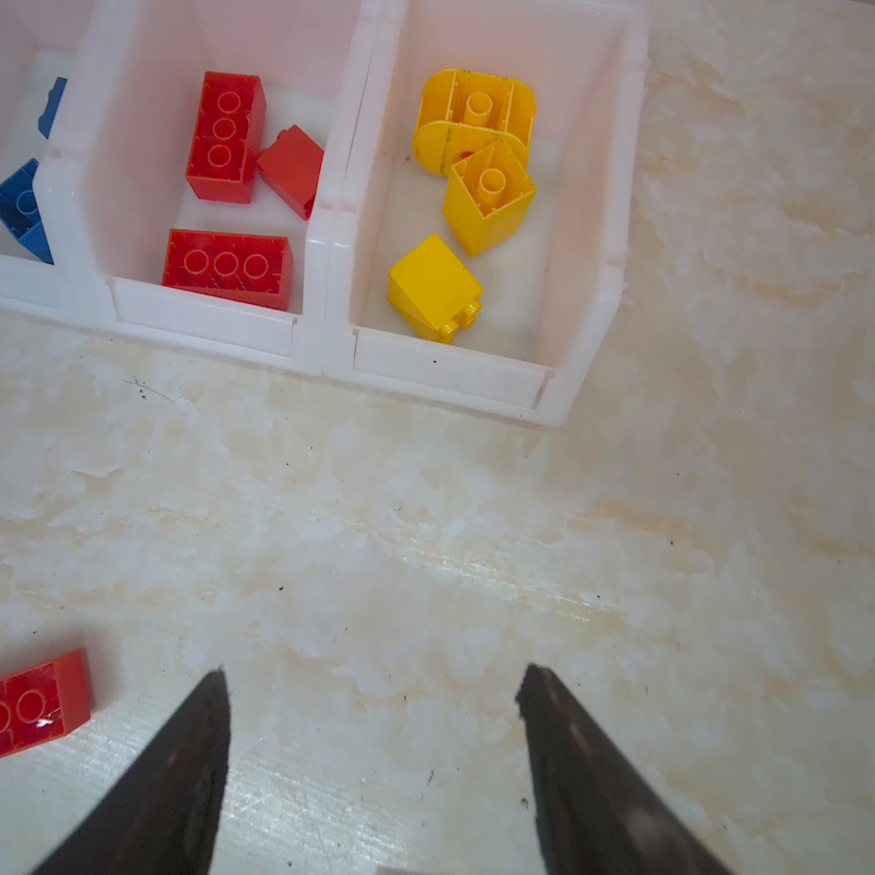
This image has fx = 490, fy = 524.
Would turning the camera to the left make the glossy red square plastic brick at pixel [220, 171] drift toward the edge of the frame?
No
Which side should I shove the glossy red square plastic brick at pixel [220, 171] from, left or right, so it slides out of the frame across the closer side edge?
Right
